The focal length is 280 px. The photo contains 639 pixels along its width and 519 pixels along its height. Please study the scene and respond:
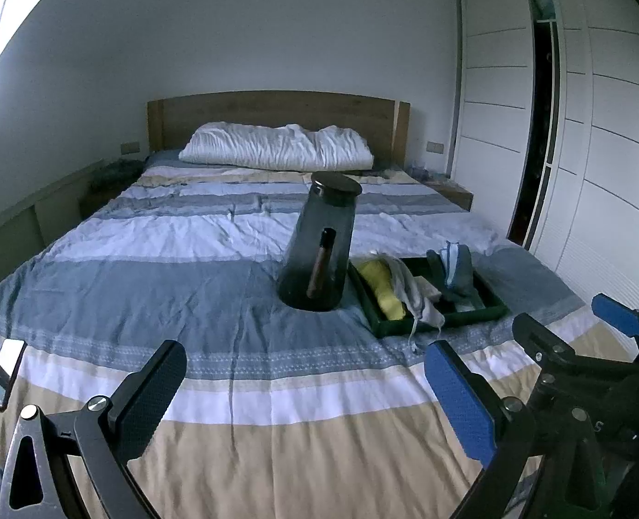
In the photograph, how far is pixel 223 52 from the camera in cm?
147.8

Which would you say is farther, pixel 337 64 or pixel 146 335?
pixel 337 64

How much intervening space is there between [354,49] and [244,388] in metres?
2.113

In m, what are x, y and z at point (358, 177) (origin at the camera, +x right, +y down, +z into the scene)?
(0.214, -0.440, 1.503)

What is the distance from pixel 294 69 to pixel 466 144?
1380 millimetres

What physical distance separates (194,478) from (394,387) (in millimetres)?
292

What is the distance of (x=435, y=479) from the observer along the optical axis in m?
0.247

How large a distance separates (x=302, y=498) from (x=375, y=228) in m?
0.752

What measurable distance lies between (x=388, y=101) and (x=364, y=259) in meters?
1.650

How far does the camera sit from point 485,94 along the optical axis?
1.582 metres

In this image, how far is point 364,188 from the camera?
51.20 inches

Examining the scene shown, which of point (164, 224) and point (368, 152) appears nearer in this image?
point (164, 224)

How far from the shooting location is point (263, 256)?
67.3 centimetres

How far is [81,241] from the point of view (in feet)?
2.220

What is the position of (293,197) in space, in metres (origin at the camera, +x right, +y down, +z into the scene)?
(-0.102, -0.249, 1.129)

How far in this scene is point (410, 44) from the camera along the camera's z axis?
1.637m

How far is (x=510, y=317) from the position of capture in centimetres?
51.8

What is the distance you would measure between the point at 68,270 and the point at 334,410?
2.357 ft

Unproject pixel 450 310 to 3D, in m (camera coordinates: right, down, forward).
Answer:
(0.271, 0.102, 0.542)

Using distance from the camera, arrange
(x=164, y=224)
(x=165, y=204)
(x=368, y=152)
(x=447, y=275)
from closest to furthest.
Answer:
(x=447, y=275)
(x=164, y=224)
(x=165, y=204)
(x=368, y=152)

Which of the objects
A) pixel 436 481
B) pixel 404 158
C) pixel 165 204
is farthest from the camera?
pixel 404 158

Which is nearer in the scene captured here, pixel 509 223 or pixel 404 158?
pixel 509 223

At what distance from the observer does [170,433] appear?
0.892 feet
